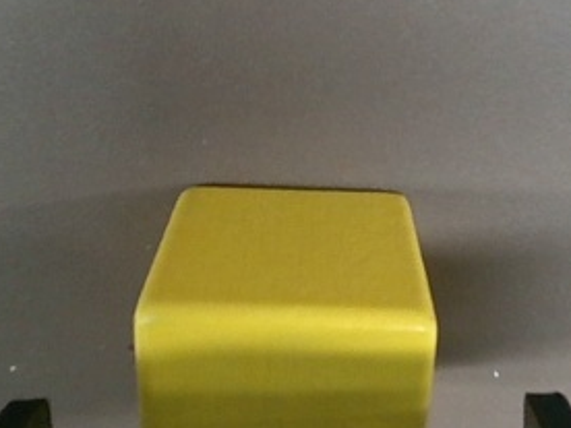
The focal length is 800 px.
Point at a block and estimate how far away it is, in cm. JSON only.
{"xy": [284, 315], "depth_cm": 12.8}
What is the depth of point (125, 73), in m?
0.16
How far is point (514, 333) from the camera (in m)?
0.18
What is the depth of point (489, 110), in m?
0.16
